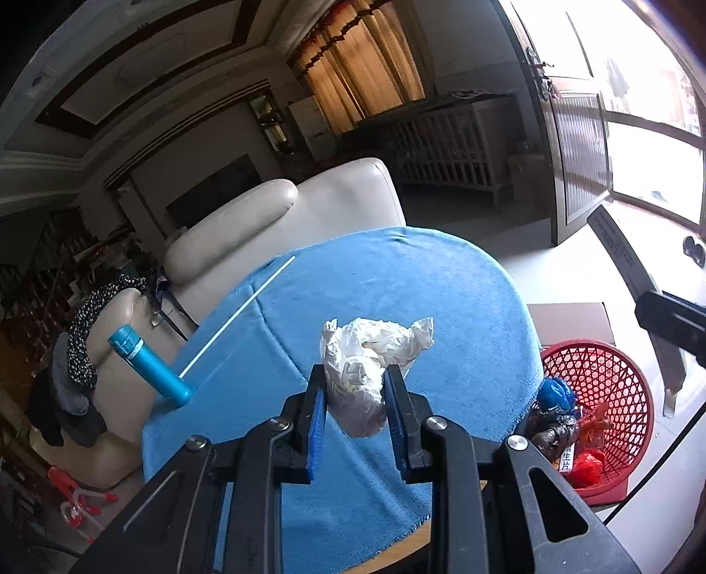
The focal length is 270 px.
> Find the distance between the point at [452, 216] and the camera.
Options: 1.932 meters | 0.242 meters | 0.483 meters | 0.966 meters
1.932 meters
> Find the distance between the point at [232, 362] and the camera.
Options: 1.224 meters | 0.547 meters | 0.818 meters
0.547 meters
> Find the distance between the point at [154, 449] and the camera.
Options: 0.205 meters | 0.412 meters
0.412 meters
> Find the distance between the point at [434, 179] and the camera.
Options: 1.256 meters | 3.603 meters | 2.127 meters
2.127 meters
